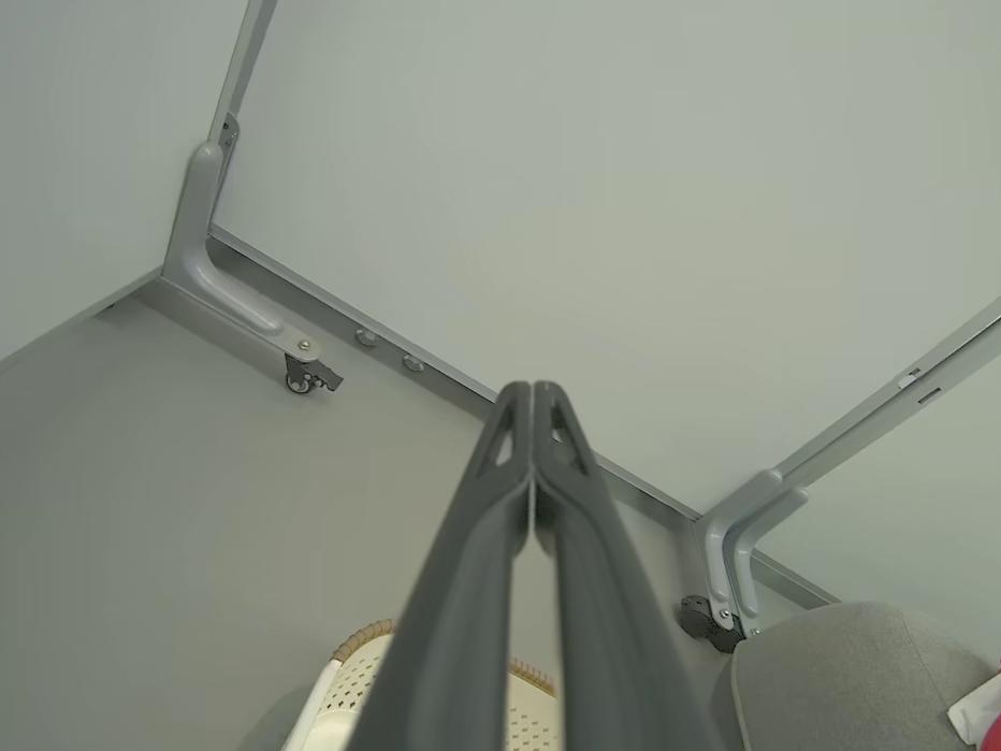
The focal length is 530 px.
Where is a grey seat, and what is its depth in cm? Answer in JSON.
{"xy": [838, 691], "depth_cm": 54.3}
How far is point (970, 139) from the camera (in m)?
0.580
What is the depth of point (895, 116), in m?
0.578
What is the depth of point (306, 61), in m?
0.609
